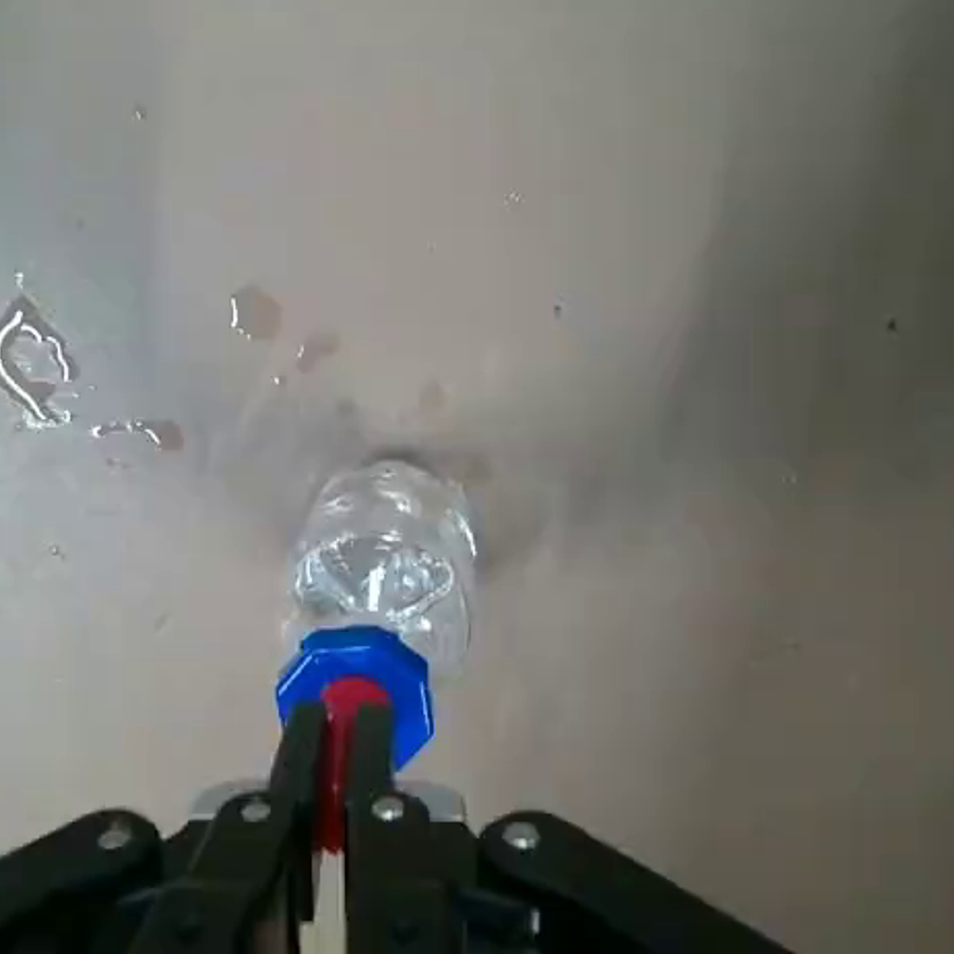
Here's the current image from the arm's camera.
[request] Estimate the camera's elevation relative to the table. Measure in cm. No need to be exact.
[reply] Roughly 26 centimeters.
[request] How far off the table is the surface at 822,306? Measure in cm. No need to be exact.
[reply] Roughly 0 centimeters.
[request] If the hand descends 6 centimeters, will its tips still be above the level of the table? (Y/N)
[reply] Y.
